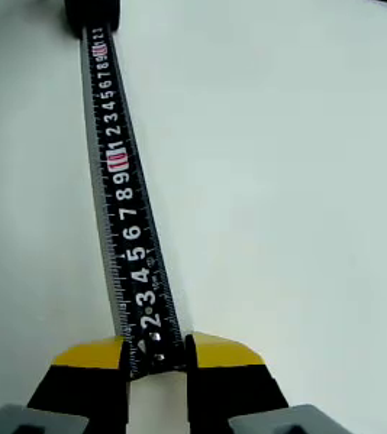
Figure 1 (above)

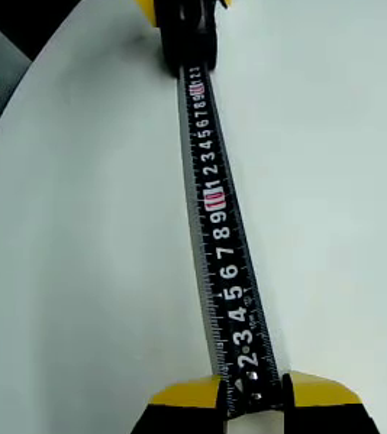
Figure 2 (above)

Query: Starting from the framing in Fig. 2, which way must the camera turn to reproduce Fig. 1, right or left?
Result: right
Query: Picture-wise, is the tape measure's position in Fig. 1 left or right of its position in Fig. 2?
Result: left
